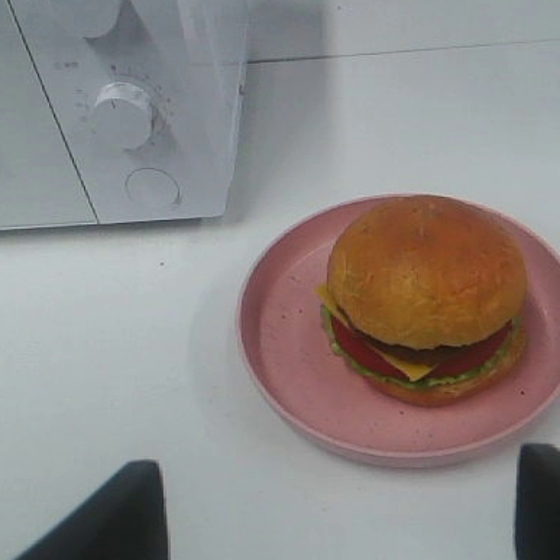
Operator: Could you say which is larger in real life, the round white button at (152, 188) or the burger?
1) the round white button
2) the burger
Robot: 2
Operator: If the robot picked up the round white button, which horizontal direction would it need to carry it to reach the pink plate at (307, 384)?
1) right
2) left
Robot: 1
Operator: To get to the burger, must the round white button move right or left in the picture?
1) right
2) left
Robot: 1
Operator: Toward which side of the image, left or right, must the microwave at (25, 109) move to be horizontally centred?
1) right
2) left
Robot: 1
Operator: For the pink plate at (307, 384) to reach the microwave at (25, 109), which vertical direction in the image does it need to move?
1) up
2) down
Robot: 1
